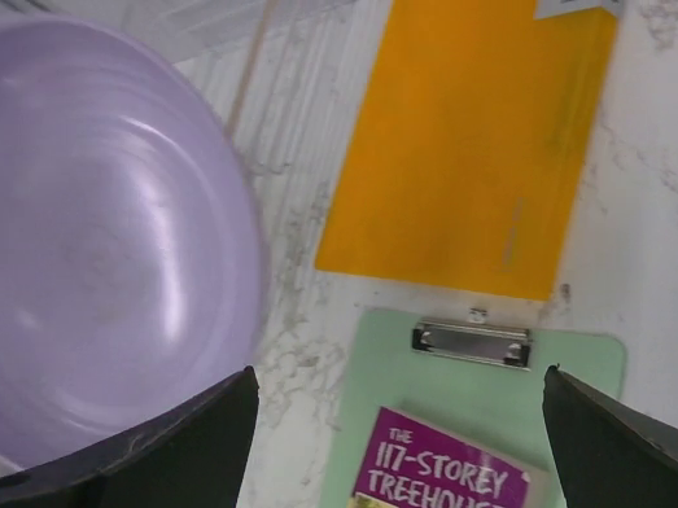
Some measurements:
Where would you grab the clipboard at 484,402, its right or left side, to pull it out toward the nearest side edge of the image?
Right
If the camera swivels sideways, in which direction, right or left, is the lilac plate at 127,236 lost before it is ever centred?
Right
